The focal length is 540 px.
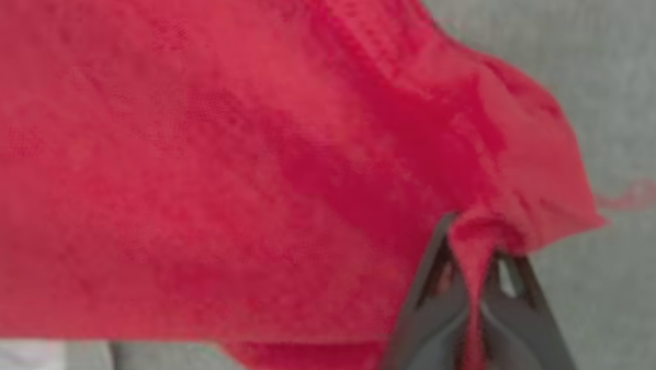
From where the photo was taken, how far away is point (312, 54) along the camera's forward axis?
127mm

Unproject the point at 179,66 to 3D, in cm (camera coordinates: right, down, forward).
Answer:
(-3.3, -2.7, 13.4)

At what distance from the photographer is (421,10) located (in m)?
0.119

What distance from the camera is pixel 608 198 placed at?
4.75 inches

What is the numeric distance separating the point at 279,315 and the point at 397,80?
0.066 meters

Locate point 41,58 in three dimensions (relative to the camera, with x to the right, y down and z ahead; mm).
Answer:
(-64, -29, 140)

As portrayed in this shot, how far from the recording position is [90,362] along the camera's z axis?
0.509 ft

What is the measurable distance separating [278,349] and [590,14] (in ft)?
0.374

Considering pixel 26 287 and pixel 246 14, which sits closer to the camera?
pixel 246 14

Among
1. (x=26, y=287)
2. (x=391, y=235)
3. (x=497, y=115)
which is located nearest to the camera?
(x=497, y=115)

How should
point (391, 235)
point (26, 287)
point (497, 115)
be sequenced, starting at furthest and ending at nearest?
1. point (26, 287)
2. point (391, 235)
3. point (497, 115)

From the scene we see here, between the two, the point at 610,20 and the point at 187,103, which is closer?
the point at 610,20

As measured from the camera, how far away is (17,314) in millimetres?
156

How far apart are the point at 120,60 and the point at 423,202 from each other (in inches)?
3.01

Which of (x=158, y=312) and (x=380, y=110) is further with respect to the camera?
(x=158, y=312)

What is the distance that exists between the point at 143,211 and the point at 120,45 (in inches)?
1.52

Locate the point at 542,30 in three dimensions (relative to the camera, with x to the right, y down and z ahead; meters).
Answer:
(0.048, -0.036, 0.116)

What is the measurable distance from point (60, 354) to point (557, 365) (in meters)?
0.134

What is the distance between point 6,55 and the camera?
0.465 feet

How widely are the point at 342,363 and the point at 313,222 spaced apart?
0.125 ft

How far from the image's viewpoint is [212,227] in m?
0.141

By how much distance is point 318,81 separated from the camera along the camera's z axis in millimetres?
127

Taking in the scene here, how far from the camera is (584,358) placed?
0.426ft
